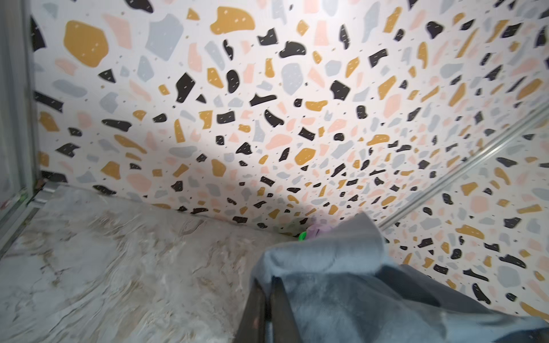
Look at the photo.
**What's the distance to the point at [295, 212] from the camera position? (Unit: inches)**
About 29.6 inches.

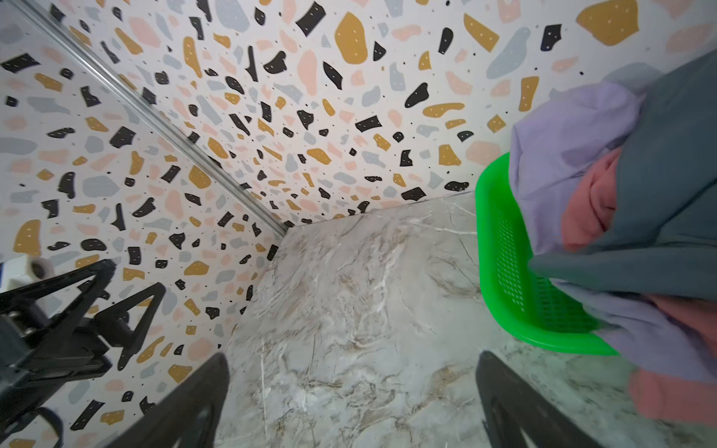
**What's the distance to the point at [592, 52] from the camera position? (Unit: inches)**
About 12.3 inches.

